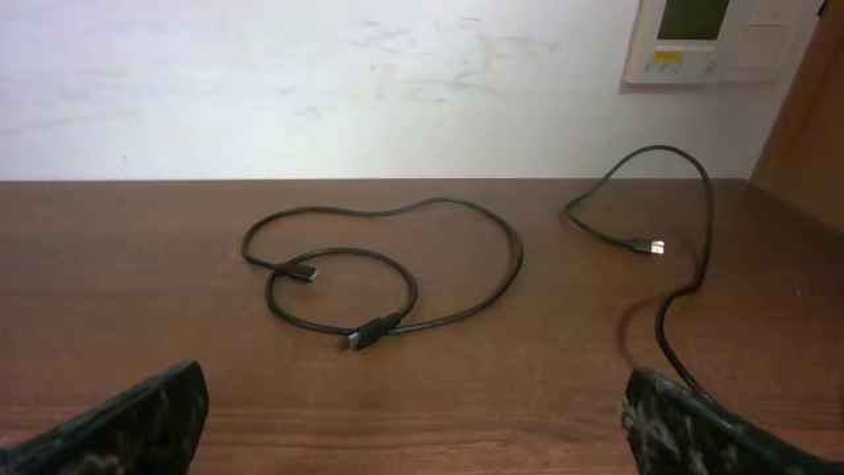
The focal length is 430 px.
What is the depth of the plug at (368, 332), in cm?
35.2
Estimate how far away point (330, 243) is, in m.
0.467
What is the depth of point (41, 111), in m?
0.550
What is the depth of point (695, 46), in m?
0.542
